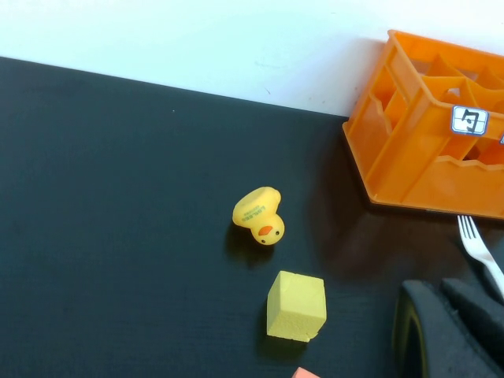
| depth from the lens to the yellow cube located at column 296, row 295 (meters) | 0.366 |
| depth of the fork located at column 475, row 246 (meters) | 0.523 |
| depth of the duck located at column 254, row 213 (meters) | 0.422 |
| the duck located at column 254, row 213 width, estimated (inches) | 1.9 |
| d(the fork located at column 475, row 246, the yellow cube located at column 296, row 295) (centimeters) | 26.3 |
